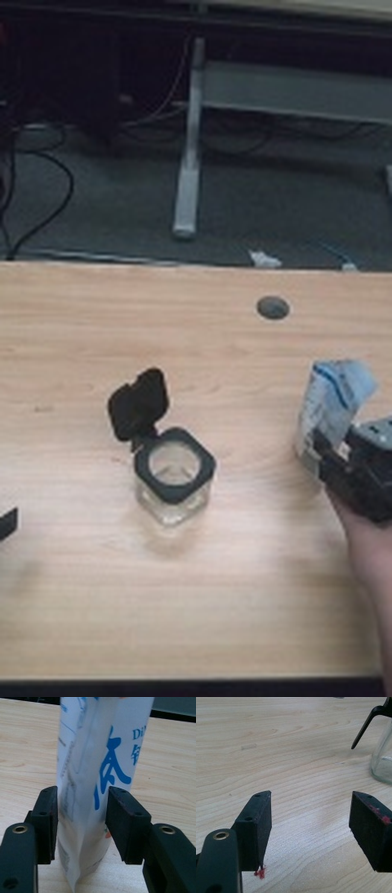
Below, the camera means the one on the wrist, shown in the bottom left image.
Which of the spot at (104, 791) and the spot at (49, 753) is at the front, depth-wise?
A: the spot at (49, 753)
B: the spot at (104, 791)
B: the spot at (104, 791)
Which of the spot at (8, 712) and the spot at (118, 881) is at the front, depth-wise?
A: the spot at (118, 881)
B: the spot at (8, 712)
A: the spot at (118, 881)
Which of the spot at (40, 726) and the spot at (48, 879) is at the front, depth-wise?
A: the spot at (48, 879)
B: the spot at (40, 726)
A: the spot at (48, 879)
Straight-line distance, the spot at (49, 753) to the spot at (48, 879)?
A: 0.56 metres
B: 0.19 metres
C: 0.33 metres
B: 0.19 metres
